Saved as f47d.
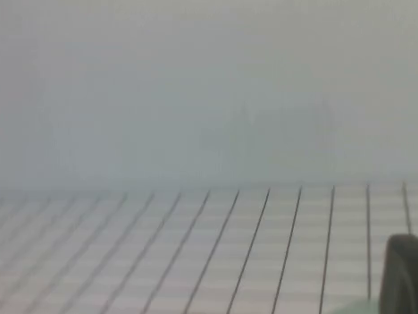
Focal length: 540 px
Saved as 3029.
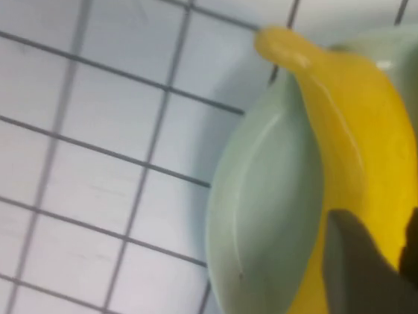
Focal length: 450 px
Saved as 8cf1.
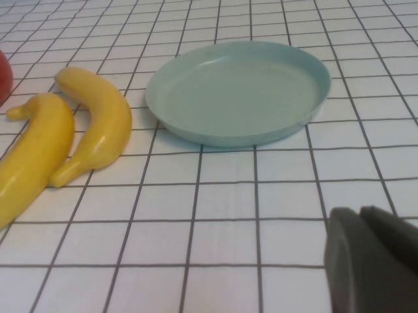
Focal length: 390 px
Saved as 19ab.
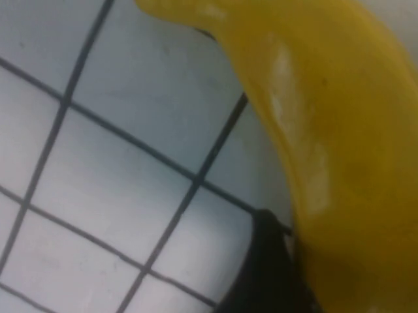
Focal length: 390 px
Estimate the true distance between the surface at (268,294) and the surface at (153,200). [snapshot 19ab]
Around 3 in.

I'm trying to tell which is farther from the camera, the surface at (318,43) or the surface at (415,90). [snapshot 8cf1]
The surface at (318,43) is further.

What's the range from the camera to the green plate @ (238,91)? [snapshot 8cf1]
Looks like 18 in.

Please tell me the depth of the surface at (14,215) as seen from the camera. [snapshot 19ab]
I'd estimate 6 in.

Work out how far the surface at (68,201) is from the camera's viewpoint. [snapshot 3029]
About 10 in from the camera.

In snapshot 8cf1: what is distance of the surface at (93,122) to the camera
Roughly 16 in.

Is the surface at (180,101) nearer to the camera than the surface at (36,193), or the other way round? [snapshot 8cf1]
The surface at (36,193) is closest.

